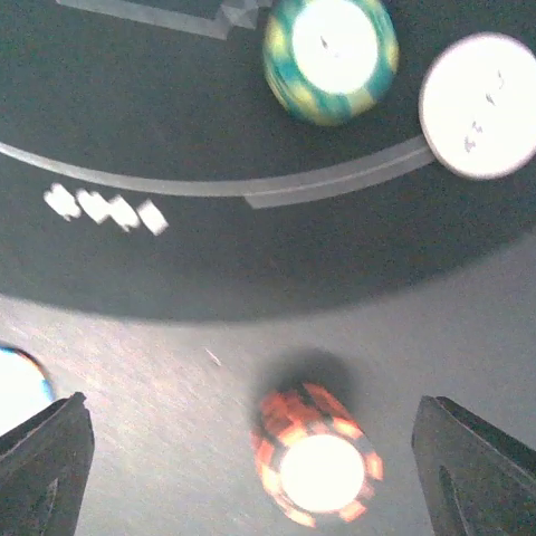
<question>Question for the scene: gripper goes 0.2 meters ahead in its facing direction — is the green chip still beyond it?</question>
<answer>No</answer>
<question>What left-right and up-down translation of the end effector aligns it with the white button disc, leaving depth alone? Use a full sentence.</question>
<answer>The horizontal and vertical correction to target the white button disc is 0.08 meters to the right and 0.06 meters up.</answer>
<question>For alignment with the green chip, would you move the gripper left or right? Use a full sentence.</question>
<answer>To reach the green chip, the hand has to go right.</answer>
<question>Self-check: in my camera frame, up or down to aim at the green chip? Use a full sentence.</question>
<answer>To point straight at the green chip, the robot's hand shifts in its camera picture up.</answer>
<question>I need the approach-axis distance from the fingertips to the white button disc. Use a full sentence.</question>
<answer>The fingertips would come level with the white button disc after a forward move of 0.10 meters.</answer>
